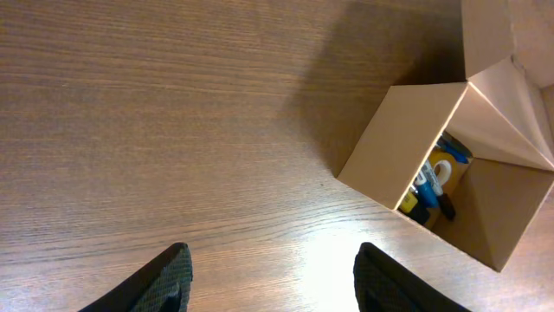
The picture puts pixel (525, 248) at a depth of 19.7 in.
Measured in 3D, the distance from pixel (206, 62) to pixel (531, 63) is 15.8 in.
Seen from the camera, pixel (442, 195) lies at a depth of 14.8 in.
Seen from the camera, of pixel (469, 70) and pixel (154, 240) the further one is pixel (154, 240).
The distance from the camera to pixel (384, 120) is 12.8 in.
Out of pixel (206, 62) and pixel (531, 63), the one further from the camera is pixel (531, 63).
The 3D distance between pixel (442, 195) and pixel (525, 248) comes to 11.0 in.
